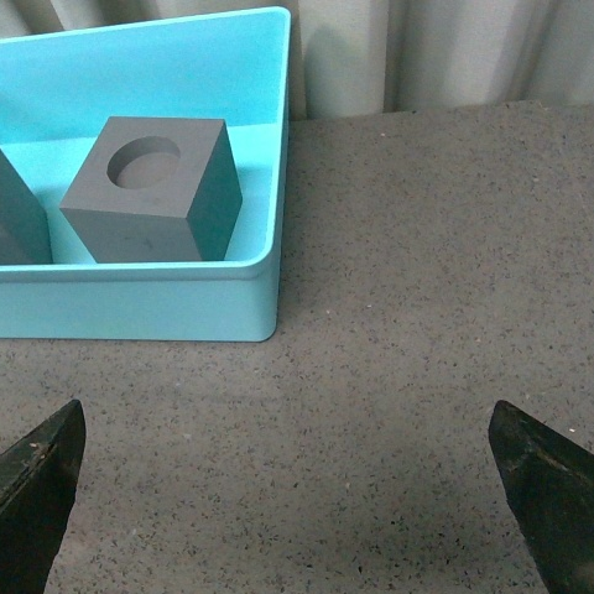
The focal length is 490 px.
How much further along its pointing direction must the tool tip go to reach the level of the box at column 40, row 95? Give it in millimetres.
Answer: About 401 mm
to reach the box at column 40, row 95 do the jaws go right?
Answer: Nope
